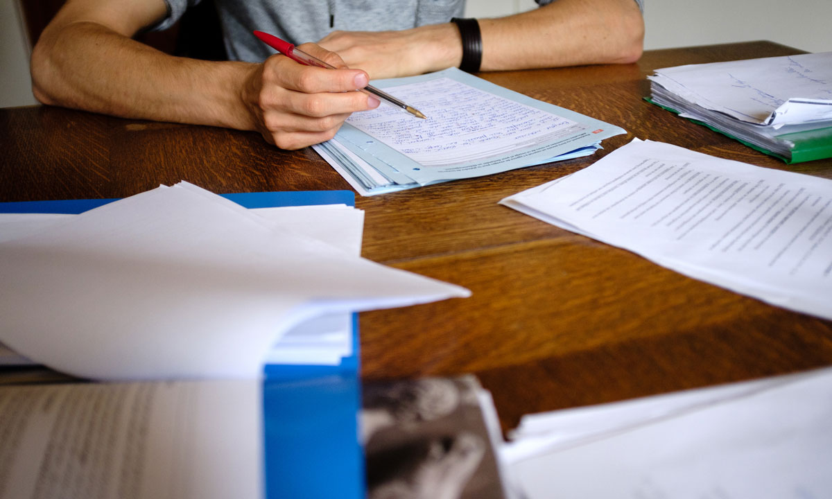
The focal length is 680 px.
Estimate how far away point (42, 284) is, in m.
0.29
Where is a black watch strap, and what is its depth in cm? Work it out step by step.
Pixel: (470, 43)
Edges: (466, 18), (473, 71)
Apparent span = sqrt((473 - 466)**2 + (71 - 18)**2) = 53 px
Physical span ~ 5.0 cm
Depth = focal length * physical span / apparent span = 680 * 5.0 / 53 = 64.2 cm
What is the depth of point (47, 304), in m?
0.28
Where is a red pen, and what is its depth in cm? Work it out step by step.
Pixel: (317, 62)
Edges: (254, 32), (424, 117)
Apparent span = sqrt((424 - 254)**2 + (117 - 32)**2) = 190 px
Physical span ~ 13.1 cm
Depth = focal length * physical span / apparent span = 680 * 13.1 / 190 = 46.9 cm
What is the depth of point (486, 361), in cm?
27.8
